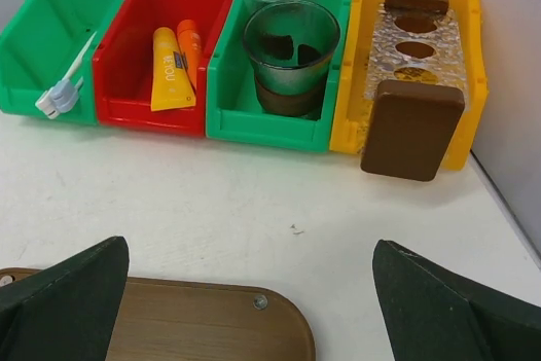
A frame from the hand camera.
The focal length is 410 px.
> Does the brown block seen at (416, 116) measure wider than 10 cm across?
no
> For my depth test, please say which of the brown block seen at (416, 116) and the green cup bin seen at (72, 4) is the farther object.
green cup bin
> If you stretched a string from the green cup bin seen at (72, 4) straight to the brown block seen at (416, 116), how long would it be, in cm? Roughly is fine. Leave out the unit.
44
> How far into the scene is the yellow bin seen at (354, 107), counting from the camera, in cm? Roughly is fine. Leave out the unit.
36
